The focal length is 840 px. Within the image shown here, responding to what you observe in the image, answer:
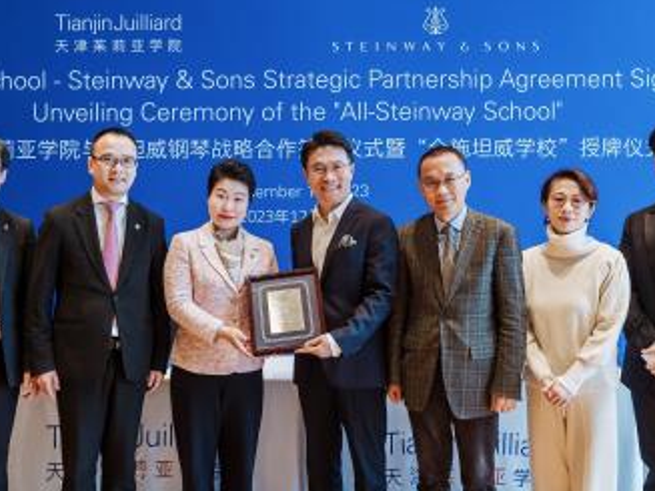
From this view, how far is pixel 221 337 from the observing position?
258 cm

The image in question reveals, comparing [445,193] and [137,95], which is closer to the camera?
[445,193]

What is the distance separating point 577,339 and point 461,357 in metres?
0.36

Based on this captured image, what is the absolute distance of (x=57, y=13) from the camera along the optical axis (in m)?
4.67

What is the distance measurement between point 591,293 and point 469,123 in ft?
7.72

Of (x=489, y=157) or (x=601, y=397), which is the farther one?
(x=489, y=157)

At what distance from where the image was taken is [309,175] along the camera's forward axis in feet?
8.90

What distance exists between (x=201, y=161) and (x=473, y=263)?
99.6 inches

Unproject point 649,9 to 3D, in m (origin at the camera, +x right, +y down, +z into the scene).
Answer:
(1.79, -1.31, 4.74)

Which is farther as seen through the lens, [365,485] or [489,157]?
[489,157]

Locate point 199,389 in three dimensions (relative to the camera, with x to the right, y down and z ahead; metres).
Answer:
(-0.42, 0.47, 2.70)

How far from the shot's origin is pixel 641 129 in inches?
189

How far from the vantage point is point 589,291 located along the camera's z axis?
2.59 metres

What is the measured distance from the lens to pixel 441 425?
264 centimetres

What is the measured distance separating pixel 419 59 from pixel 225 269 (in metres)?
2.49

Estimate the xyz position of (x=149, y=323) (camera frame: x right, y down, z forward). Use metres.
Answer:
(-0.58, 0.26, 2.71)

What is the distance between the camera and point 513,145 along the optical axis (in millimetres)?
4800

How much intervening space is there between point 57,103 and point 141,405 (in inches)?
99.8

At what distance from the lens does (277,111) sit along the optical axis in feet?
15.7

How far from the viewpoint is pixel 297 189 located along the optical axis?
4.79 metres

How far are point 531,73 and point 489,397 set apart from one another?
2.70m
